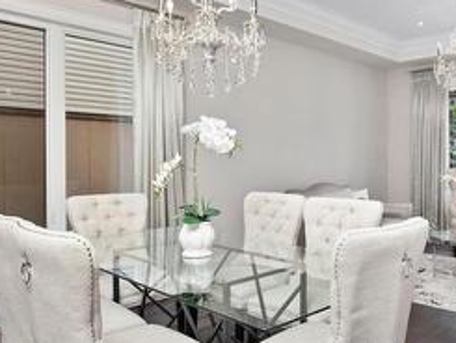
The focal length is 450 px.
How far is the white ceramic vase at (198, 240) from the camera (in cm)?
254.9
